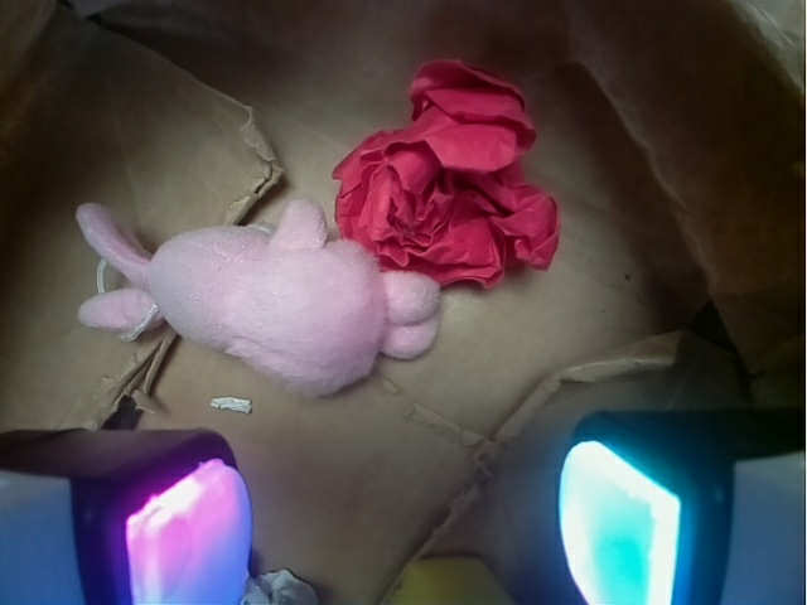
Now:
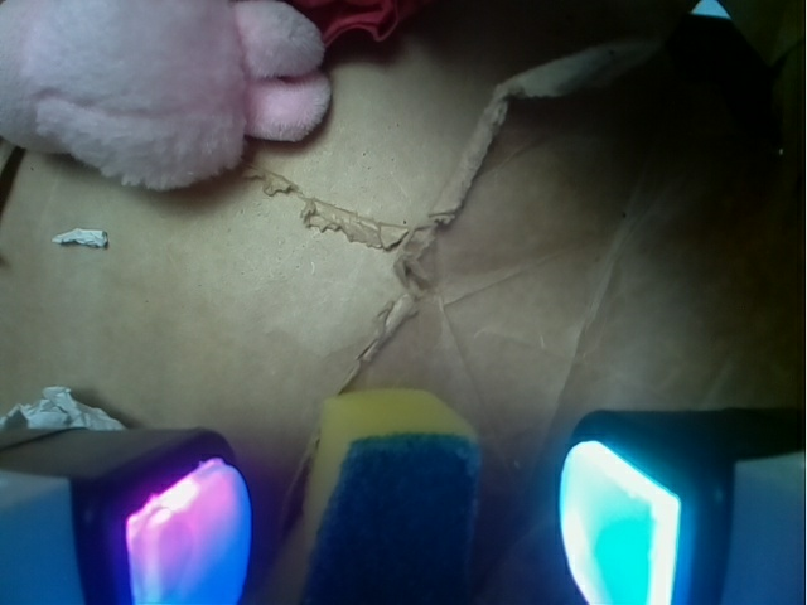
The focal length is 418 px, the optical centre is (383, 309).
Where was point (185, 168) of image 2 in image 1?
[333, 390]
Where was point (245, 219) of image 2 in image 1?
[359, 407]
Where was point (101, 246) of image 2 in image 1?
[247, 412]
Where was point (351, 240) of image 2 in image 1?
[438, 434]
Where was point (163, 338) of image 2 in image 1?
[285, 485]
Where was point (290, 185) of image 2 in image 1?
[398, 390]
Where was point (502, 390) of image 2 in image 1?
[536, 557]
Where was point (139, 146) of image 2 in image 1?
[308, 383]
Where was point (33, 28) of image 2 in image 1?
[241, 296]
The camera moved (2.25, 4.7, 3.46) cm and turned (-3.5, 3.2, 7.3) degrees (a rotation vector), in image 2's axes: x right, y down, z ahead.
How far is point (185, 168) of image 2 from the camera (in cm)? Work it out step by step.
In image 1: (333, 390)
Lens distortion: small
Without the rotation = (333, 390) rotated by (3.5, -3.2, -7.3) degrees = (319, 371)
Disparity in y = 371 − 168 = 203 px
Pixels from centre = 371 − 309 = 62 px
Depth = (focal length × move down − pixels from centre × move ahead) ÷ disparity = (418 × 4.7 − 62 × 3.46) ÷ 203 = (1964.6 − 214.52) ÷ 203 = 1750.08 ÷ 203 = 8.6 cm
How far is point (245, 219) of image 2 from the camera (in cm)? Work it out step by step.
In image 1: (359, 407)
Lens distortion: small
Without the rotation = (359, 407) rotated by (3.5, -3.2, -7.3) degrees = (347, 385)
Disparity in y = 385 − 219 = 166 px
Pixels from centre = 385 − 309 = 76 px
Depth = (focal length × move down − pixels from centre × move ahead) ÷ disparity = (418 × 4.7 − 76 × 3.46) ÷ 166 = (1964.6 − 262.96) ÷ 166 = 1701.64 ÷ 166 = 10.3 cm
